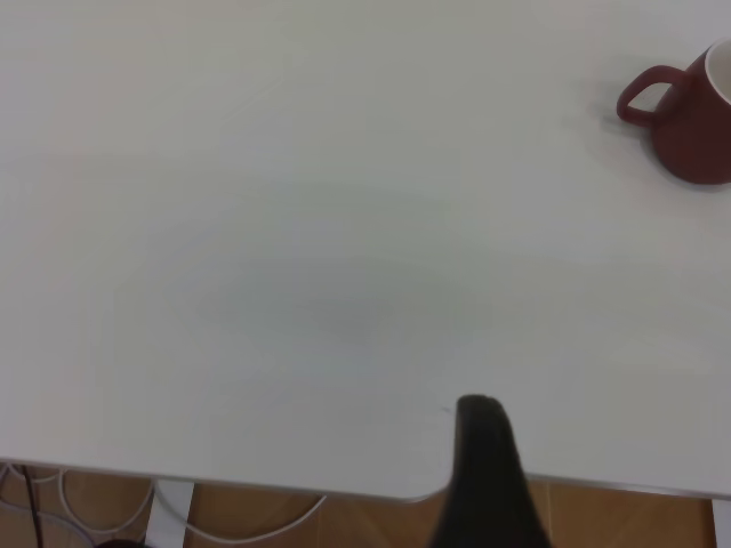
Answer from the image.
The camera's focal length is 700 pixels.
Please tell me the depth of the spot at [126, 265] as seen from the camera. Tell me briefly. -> Maybe 41.9cm.
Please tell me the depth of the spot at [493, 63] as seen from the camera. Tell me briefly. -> Maybe 50.7cm.
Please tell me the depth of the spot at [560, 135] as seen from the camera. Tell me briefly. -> Maybe 48.9cm.
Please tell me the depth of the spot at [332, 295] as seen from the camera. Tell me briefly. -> Maybe 42.7cm.
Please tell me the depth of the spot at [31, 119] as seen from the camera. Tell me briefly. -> Maybe 44.8cm.
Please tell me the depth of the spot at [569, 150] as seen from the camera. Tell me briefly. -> Maybe 48.6cm.
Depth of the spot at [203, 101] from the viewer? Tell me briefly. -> The spot at [203, 101] sits about 47.1cm away.
